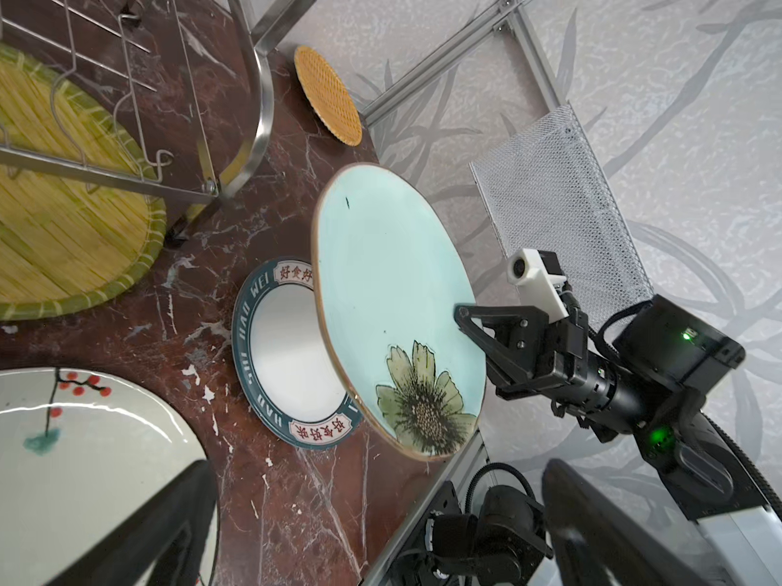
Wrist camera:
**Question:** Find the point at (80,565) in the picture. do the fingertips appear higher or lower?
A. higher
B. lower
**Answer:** A

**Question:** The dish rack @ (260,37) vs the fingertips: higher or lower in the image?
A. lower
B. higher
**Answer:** B

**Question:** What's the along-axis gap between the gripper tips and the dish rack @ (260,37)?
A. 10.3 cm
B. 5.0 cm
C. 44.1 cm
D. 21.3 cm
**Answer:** D

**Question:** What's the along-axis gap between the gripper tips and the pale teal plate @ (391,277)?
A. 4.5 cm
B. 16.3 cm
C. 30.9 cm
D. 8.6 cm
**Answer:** B

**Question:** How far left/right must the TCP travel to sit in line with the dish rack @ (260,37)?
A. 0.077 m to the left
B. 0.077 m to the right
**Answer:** A

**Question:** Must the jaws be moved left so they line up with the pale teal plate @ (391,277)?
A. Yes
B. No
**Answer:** B

